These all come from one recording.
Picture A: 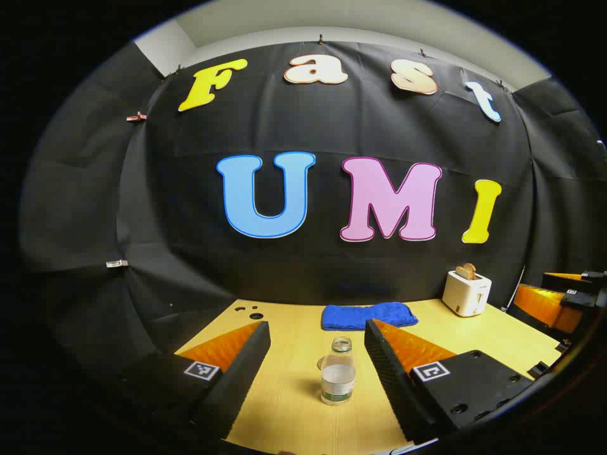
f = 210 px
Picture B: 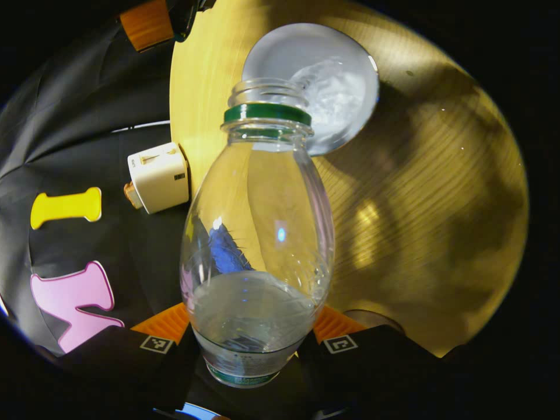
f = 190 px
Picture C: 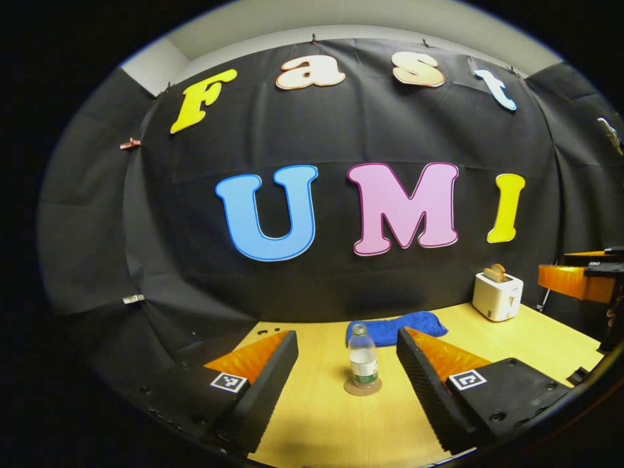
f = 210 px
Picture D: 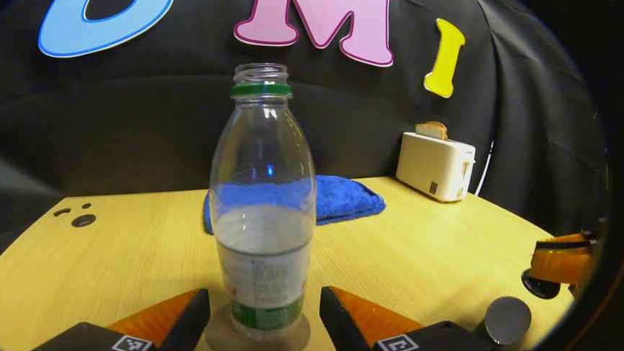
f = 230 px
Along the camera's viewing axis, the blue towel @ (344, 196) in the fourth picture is 16 inches out.
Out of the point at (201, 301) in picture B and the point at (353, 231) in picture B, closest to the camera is the point at (201, 301) in picture B.
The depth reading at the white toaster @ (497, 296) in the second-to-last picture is 17 inches.
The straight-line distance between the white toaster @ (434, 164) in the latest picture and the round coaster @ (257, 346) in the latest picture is 21 inches.
